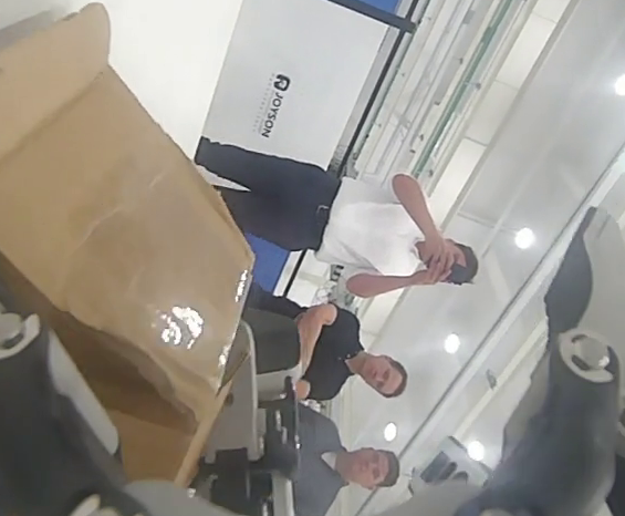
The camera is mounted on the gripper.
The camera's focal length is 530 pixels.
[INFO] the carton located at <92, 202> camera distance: 4.8 in
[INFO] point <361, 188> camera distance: 87.2 in
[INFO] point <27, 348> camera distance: 3.2 in
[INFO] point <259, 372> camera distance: 12.0 in
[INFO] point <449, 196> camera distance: 221.5 in
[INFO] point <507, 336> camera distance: 206.0 in
